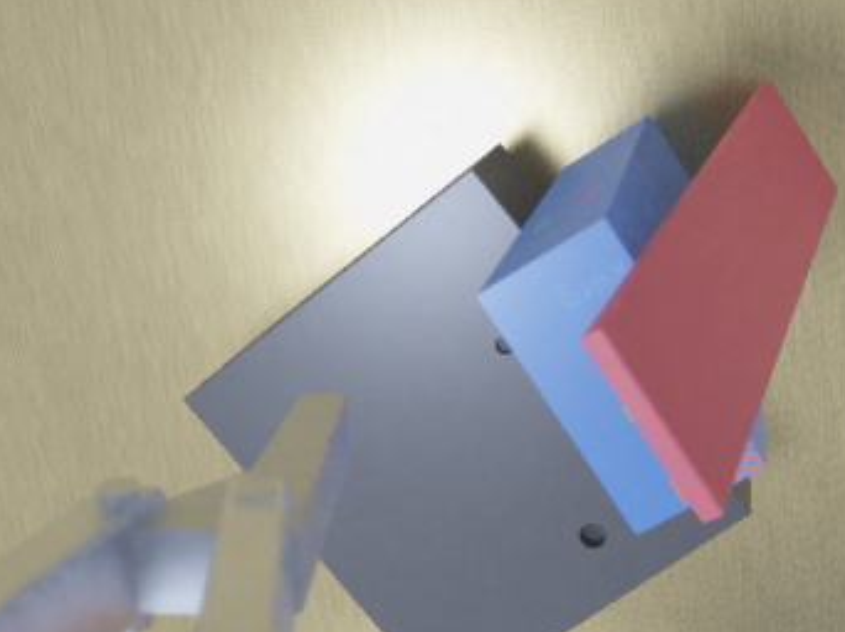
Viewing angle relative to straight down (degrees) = 22 deg
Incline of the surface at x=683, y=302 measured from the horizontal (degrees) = 77 deg
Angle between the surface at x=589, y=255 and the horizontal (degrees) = 0 deg
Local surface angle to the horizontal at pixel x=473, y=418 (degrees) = 0 deg
